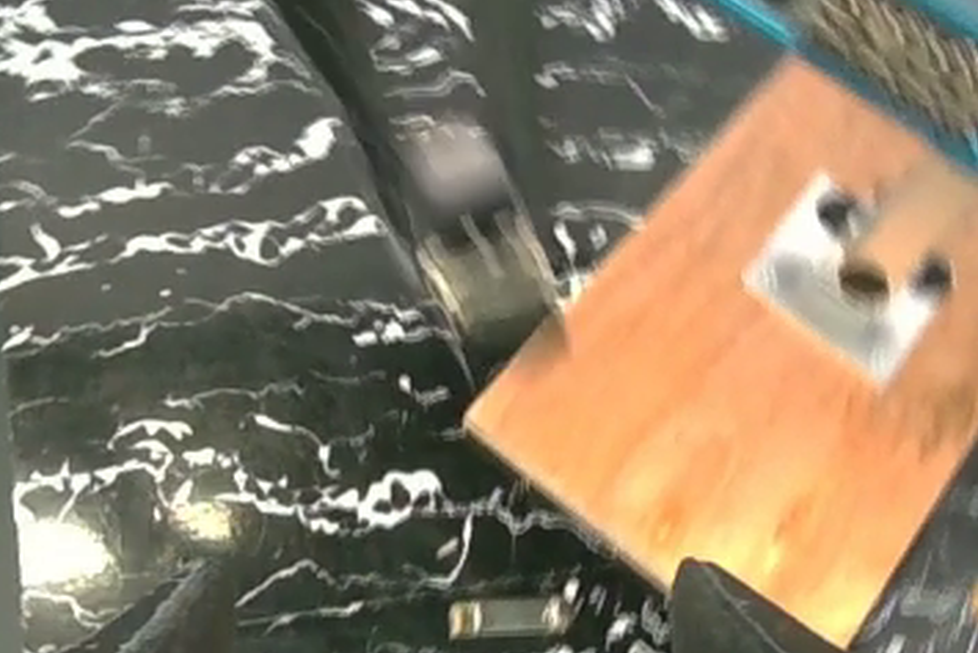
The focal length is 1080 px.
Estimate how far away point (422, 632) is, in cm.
51.8
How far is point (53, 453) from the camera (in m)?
0.520
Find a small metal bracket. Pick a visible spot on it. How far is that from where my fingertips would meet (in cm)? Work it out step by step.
Where the fingertips would meet: pixel (452, 588), depth: about 14.9 cm
Small metal bracket: pixel (874, 326), depth: about 61.4 cm
Ahead = object depth - fingertip depth = 61.4 - 14.9 = 46.5 cm
Right of the fingertips: about 23.5 cm
Down from the fingertips: about -8.8 cm
Straight-line distance = sqrt(ahead^2 + right^2 + down^2) = sqrt(46.5^2 + 23.5^2 + (-8.8)^2) = 52.8 cm
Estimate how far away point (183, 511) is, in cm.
52.1
